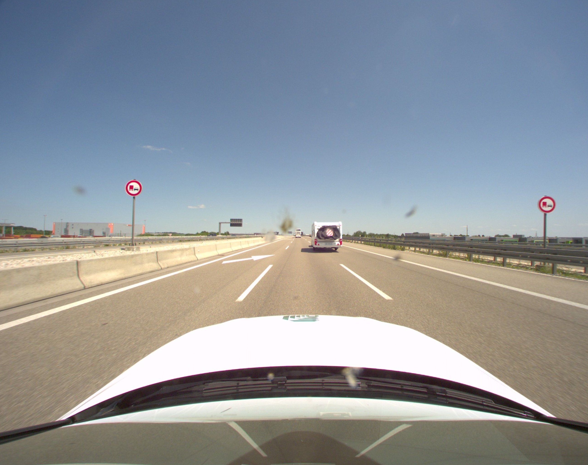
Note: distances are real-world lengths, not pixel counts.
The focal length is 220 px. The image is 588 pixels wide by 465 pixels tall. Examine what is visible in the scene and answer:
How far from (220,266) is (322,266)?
496cm

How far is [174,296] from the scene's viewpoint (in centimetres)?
562

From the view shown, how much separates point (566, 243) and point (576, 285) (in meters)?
18.9

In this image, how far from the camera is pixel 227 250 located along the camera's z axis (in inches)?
761

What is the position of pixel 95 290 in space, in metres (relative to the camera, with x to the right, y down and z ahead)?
(-5.57, 1.62, 6.32)

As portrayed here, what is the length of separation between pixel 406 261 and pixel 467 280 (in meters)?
4.99

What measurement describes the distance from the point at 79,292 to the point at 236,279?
418 centimetres

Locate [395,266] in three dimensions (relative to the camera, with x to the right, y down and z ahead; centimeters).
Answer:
(472, 153, 1012)

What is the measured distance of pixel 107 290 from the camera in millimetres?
6218

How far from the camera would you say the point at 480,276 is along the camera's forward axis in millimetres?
7480

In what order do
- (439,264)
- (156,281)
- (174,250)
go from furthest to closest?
(174,250) → (439,264) → (156,281)

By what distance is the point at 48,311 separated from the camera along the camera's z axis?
4.55m

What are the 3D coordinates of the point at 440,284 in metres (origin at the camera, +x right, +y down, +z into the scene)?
(4.37, 1.51, 6.49)

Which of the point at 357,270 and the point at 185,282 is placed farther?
the point at 357,270

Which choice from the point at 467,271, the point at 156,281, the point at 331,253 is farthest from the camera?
the point at 331,253

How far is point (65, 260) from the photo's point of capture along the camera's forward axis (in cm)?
719

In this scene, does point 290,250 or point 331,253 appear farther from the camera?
point 290,250

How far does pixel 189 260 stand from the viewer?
1259 cm

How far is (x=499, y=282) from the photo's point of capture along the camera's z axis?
6610mm

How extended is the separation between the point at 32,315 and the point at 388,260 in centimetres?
1293

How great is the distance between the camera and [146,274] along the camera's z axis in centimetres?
884

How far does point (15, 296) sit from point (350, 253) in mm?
16084

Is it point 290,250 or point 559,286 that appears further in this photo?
point 290,250
